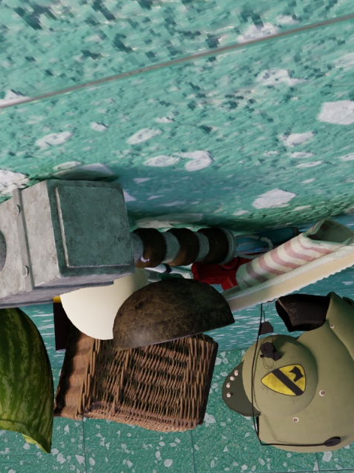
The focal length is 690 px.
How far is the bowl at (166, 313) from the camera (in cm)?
67.7
